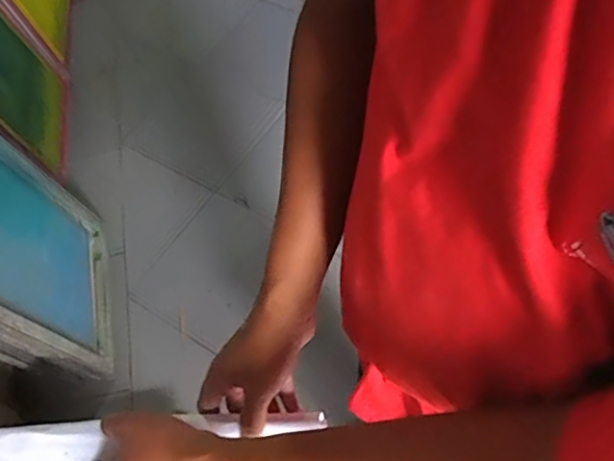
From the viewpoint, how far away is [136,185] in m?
1.823

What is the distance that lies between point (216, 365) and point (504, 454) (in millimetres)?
251

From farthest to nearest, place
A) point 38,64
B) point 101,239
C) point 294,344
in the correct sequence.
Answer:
1. point 38,64
2. point 101,239
3. point 294,344

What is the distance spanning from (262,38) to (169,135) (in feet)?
1.677

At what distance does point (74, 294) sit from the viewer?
1.443 meters

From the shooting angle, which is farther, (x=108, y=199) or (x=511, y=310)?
(x=108, y=199)

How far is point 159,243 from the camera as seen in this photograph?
1702 millimetres

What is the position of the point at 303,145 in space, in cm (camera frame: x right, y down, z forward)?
(-0.4, -6.4, 43.9)

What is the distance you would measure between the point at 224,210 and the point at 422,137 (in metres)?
1.393

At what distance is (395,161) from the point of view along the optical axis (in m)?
0.321

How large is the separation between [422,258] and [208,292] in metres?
1.318

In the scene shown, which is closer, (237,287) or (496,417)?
(496,417)

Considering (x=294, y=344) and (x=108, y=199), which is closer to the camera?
(x=294, y=344)

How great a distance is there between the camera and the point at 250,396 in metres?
0.455

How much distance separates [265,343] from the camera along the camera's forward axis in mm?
445

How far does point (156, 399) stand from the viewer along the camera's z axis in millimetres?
1334

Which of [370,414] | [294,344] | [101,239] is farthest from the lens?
[101,239]

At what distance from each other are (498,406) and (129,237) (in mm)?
1494

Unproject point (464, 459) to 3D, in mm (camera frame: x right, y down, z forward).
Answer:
(79, 116, 302)

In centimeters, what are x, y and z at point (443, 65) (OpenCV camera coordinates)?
(6.0, -7.3, 26.3)

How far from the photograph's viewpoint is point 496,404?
0.343 metres

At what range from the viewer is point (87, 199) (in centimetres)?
169.0

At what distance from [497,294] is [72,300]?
4.369ft
